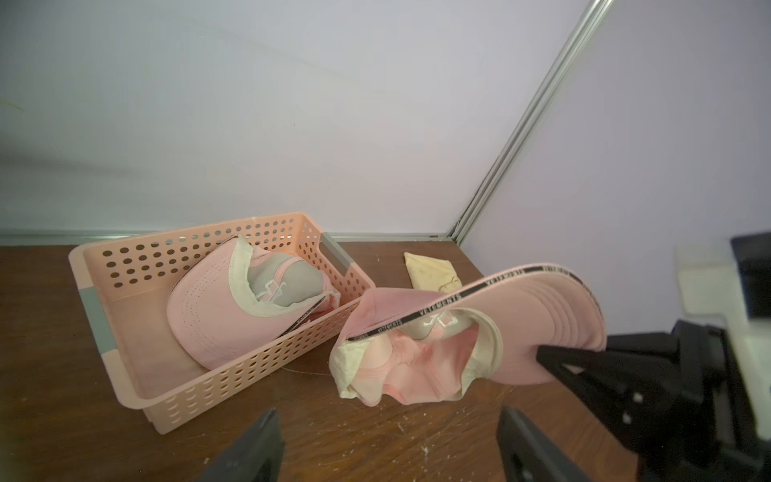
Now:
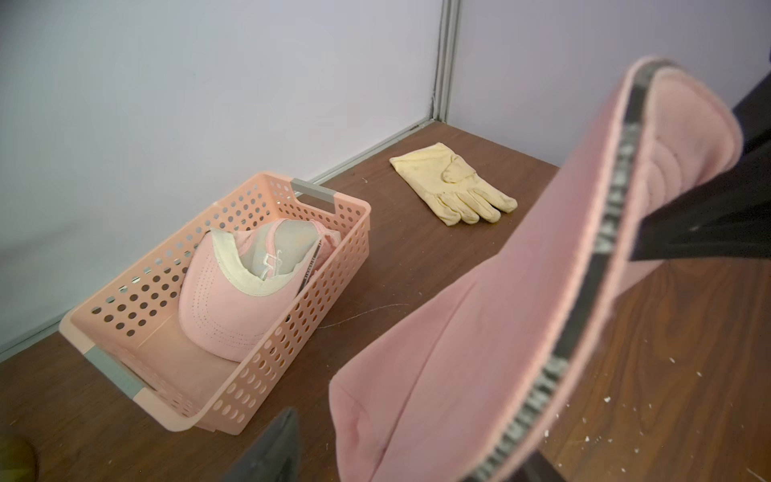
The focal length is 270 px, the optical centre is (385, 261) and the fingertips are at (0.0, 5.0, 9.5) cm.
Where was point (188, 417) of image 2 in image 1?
[142, 398]
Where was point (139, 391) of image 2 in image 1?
[110, 350]
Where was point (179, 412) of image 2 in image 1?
[135, 389]
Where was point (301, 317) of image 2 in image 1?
[276, 353]
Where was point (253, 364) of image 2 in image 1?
[218, 376]
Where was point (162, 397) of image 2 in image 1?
[126, 366]
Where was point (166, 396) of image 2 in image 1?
[126, 366]
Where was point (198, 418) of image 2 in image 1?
[151, 404]
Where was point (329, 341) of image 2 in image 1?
[286, 385]
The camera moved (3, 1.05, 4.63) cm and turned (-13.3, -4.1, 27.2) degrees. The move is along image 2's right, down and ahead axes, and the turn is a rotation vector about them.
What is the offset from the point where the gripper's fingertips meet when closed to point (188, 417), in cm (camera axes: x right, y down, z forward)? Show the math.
Same point in image 1: (142, 398)
Lens distortion: small, but non-square pixels can throw off triangulation
Depth by eye ≈ 22.5 cm
Right of the camera ≈ -16.4 cm
Down from the camera ≈ 12.1 cm
Offset = (right, down, depth) − fingertips = (-16.4, 12.1, 22.5) − (0.0, 5.0, 9.5) = (-16.4, 7.1, 13.0) cm
Is that point where the fingertips would close? no
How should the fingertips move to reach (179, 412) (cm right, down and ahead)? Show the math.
Same point in image 1: (135, 389)
Lens distortion: small, but non-square pixels can throw off triangulation
Depth by eye ≈ 22.2 cm
Right of the camera ≈ -17.0 cm
Down from the camera ≈ 11.6 cm
Offset = (right, down, depth) − fingertips = (-17.0, 11.6, 22.2) − (0.0, 5.0, 9.5) = (-17.0, 6.6, 12.7) cm
Is that point where the fingertips would close? no
